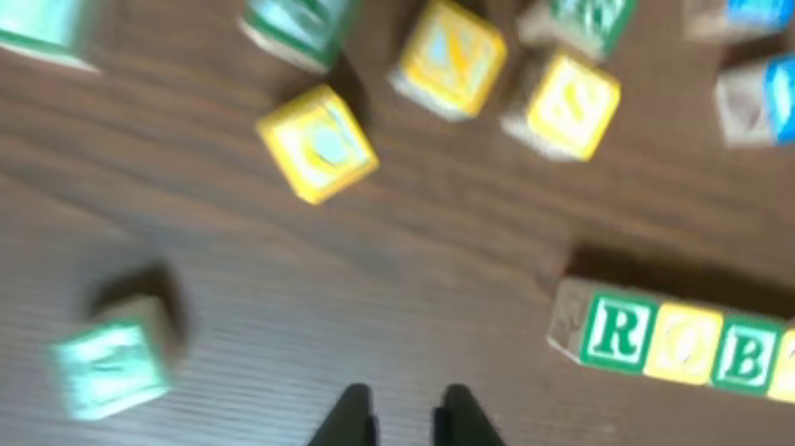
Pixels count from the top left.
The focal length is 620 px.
How far should the jaws open to grab the yellow cube @ (309, 132) in m? Just the number.
Answer:
0.030
What's the distance from my viewpoint to the yellow cube @ (309, 132) in m? Just the number.
Answer:
0.217
Could you estimate how far the yellow-edged wooden cube @ (563, 107) is from the camera in m? Just the number.
Answer:
0.235
